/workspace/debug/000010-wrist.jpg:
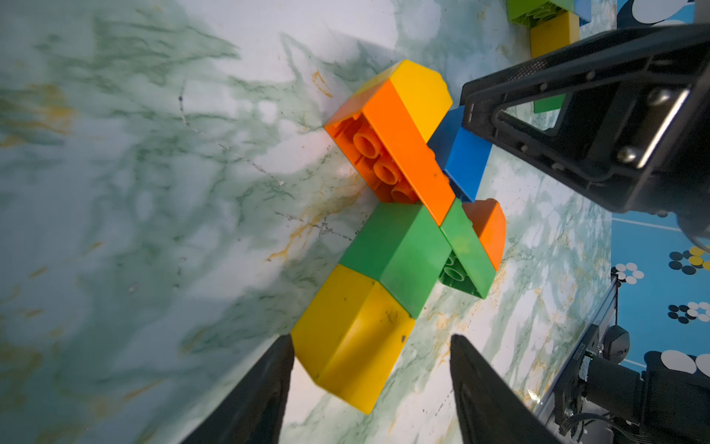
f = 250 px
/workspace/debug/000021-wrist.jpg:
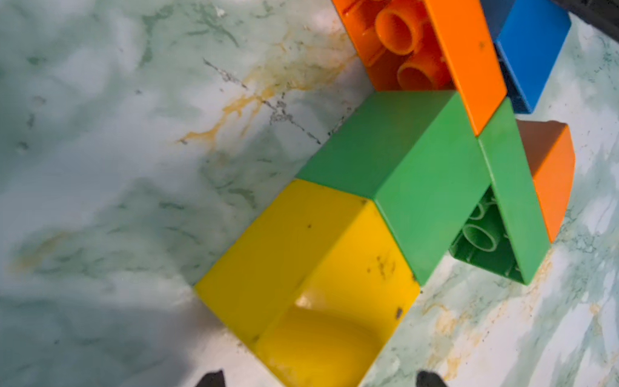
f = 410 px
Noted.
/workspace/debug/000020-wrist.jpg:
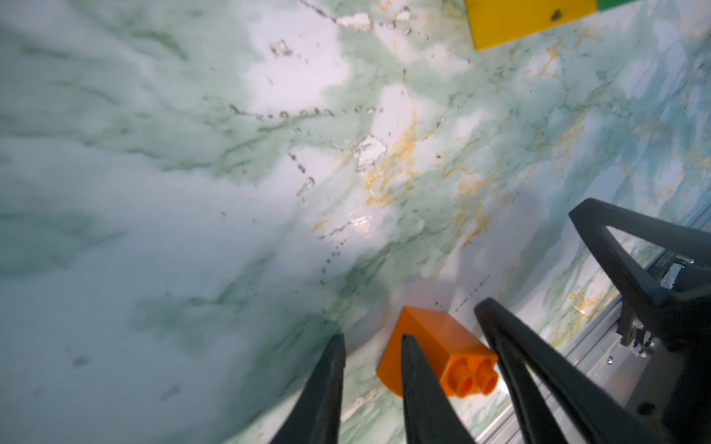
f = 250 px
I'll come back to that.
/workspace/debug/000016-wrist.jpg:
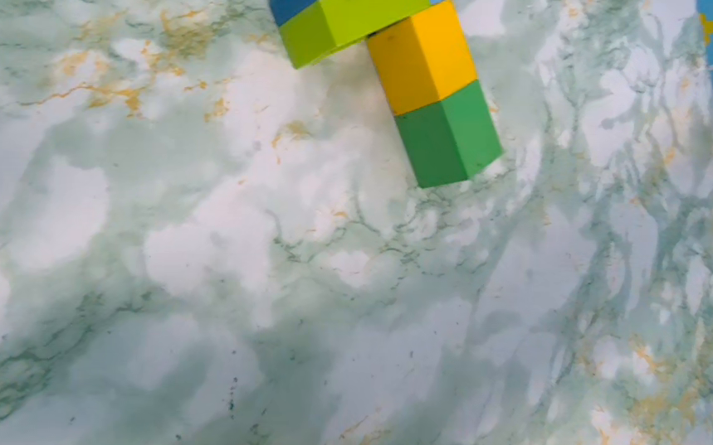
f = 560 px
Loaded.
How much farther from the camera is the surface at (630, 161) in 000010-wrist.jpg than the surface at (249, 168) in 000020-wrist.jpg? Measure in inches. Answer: 1.3 inches
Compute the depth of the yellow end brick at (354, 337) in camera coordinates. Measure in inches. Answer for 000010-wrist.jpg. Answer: 3.7 inches
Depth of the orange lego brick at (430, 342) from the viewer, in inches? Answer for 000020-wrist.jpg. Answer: 3.8 inches
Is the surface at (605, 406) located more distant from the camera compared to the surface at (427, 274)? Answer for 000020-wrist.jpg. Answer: no
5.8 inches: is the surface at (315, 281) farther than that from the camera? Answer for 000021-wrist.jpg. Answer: no
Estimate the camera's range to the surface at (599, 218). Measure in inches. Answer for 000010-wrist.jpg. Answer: 18.0 inches
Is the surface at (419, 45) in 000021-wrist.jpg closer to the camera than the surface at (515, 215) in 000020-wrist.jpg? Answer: yes
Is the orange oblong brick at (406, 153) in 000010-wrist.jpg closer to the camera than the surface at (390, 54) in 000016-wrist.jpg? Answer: yes
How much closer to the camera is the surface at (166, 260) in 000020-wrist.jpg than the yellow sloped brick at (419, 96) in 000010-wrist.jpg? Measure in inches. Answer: 1.8 inches
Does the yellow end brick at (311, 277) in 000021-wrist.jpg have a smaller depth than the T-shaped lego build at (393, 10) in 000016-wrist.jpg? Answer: yes
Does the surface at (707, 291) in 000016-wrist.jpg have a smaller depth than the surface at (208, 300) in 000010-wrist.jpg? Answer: no
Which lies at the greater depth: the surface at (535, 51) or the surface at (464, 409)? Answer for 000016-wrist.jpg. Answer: the surface at (535, 51)
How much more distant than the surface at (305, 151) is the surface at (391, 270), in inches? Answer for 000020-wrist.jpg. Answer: 1.1 inches
